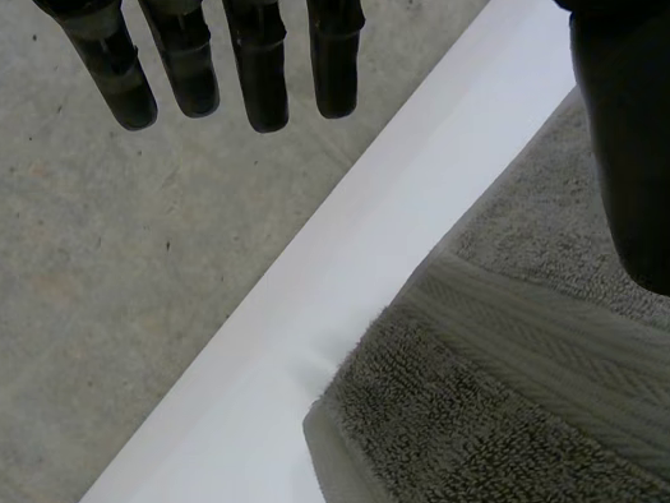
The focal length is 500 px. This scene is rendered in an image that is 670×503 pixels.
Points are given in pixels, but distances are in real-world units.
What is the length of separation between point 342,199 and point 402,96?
186 millimetres

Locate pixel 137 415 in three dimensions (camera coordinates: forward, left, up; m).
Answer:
(0.525, 0.207, -0.172)

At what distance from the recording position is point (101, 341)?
0.510m

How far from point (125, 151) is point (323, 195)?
0.219 metres

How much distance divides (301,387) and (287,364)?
0.042m

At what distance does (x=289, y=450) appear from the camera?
10.37 inches

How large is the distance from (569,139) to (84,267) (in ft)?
1.492

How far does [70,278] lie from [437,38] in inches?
20.45

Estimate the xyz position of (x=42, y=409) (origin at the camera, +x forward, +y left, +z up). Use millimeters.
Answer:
(492, 287, -155)

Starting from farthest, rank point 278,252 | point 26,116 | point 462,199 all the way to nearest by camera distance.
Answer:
point 278,252, point 26,116, point 462,199

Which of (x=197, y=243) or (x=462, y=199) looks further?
(x=197, y=243)

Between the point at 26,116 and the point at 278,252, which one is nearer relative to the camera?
the point at 26,116

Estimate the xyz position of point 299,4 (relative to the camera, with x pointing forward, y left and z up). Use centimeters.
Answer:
(57.5, 4.1, 28.3)

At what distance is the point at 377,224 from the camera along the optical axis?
0.403 meters

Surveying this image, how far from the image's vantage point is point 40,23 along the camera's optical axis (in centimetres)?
48.0

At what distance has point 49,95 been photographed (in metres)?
0.485

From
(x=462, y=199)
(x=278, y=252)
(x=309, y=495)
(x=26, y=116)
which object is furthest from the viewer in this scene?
(x=278, y=252)

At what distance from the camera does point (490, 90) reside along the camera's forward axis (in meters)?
0.430

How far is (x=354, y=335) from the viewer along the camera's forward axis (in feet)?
0.979

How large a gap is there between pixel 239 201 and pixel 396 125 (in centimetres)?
20.1

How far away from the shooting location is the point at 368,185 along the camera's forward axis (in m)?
0.502

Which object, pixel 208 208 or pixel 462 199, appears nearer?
pixel 462 199

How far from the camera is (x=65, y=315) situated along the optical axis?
19.57 inches
